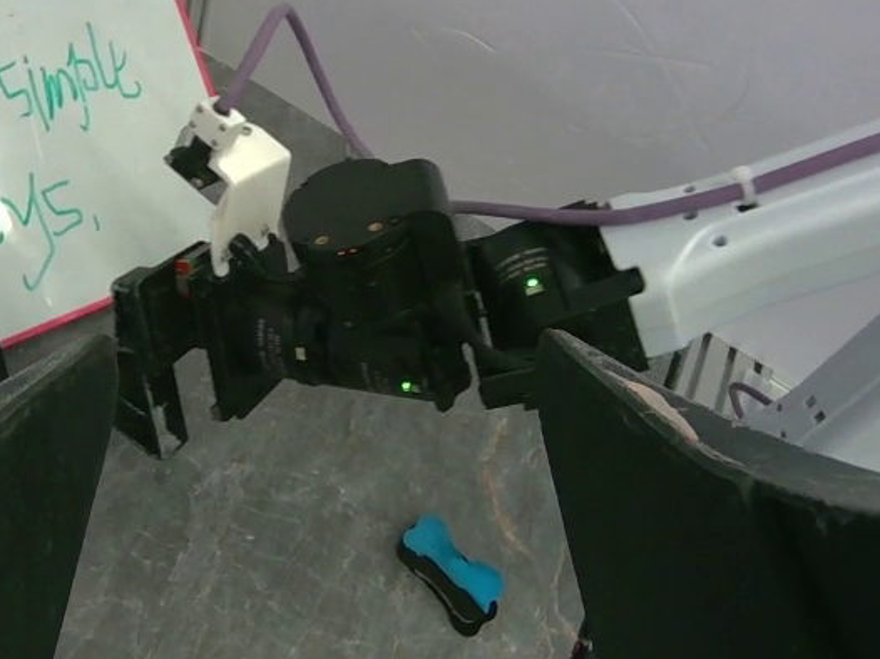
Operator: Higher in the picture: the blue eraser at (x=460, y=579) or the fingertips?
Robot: the fingertips
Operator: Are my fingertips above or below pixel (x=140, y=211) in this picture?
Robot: below
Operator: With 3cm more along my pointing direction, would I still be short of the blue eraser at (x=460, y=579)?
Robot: yes
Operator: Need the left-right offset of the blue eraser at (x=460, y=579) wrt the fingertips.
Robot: right: 9.0cm
